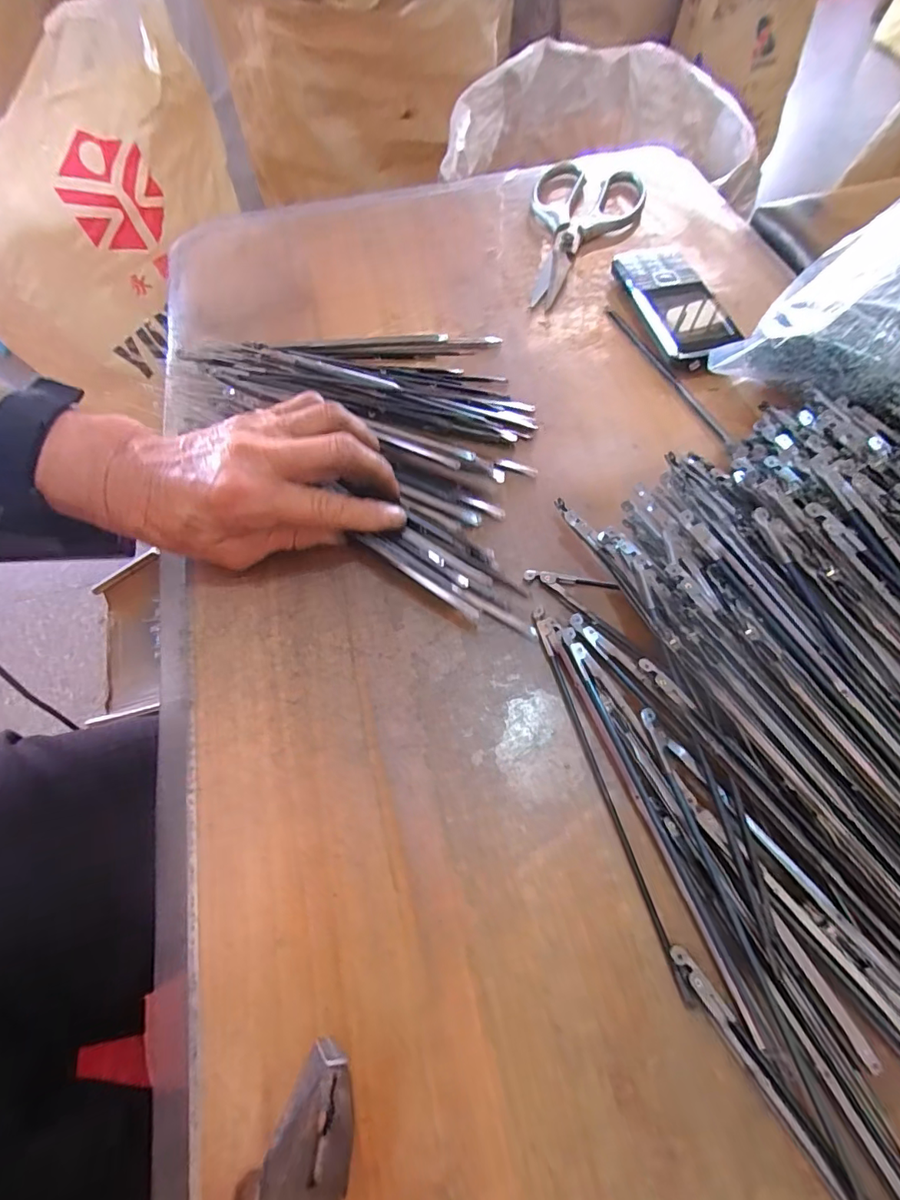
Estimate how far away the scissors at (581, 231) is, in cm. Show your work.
Edges: (549, 167), (549, 312)
Real span across the view: about 12.1 cm
Span in pixels = 312 - 167 = 145 px
Focal length: about 500 px
Depth = focal length * real span / span in pixels = 500 * 12.1 / 145 = 41.7 cm
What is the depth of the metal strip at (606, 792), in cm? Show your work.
Edges: (535, 614), (688, 1006)
Real span across the view: about 19.1 cm
Span in pixels = sqrt((688 - 535)^2 + (1006 - 614)^2) = 421 px
Depth = focal length * real span / span in pixels = 500 * 19.1 / 421 = 22.7 cm
